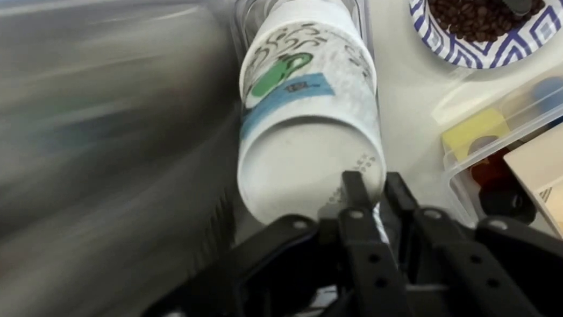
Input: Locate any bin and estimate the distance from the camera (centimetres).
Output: (x=362, y=2), 30 centimetres
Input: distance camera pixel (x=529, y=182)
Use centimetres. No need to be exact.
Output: 35 centimetres.
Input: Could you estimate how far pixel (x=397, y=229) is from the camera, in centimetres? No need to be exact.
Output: 14 centimetres.
